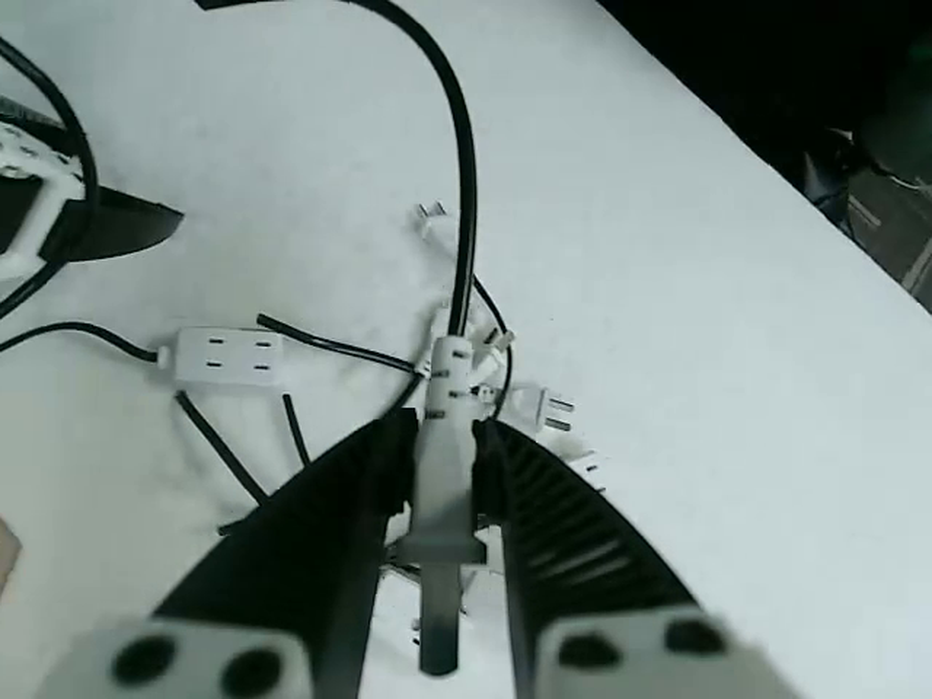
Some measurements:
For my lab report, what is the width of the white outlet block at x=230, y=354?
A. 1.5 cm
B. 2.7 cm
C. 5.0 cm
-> B. 2.7 cm
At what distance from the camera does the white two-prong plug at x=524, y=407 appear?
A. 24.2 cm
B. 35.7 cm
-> B. 35.7 cm
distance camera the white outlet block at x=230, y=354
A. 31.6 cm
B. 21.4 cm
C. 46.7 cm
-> A. 31.6 cm
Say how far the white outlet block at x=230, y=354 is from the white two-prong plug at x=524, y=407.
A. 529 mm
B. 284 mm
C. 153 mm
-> C. 153 mm
